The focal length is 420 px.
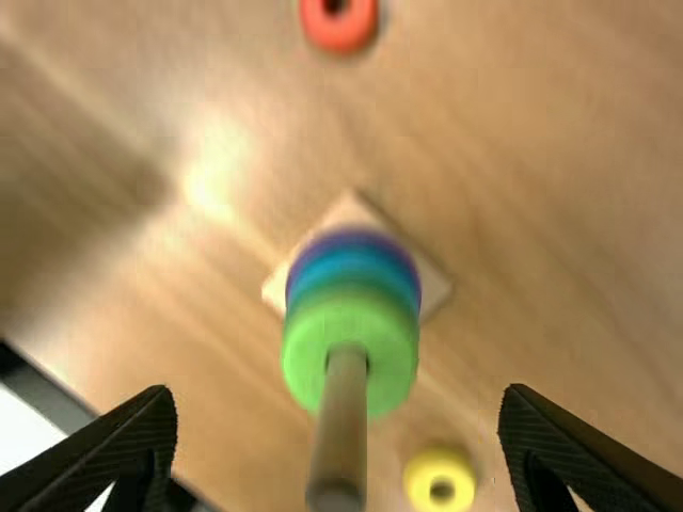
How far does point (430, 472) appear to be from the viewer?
27.2 centimetres

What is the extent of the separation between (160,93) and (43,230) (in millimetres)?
125

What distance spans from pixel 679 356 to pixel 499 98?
0.202 metres

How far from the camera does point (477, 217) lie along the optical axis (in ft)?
0.837

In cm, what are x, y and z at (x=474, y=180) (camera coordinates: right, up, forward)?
(8.5, 4.7, 25.1)

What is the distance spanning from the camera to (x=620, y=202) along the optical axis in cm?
24.7

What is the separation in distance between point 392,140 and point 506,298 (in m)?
0.123

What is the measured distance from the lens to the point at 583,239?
25.3 centimetres

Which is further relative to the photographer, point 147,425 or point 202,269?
point 202,269

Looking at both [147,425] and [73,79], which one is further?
[73,79]

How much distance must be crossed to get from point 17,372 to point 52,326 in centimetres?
7.1

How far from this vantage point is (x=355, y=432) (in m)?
0.109

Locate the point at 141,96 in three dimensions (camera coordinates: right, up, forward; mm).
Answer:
(-120, 101, 256)

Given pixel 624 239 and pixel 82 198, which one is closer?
pixel 624 239

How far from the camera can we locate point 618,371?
0.268 meters

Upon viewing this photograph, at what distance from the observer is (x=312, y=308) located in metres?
0.152

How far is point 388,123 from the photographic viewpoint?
0.813 feet
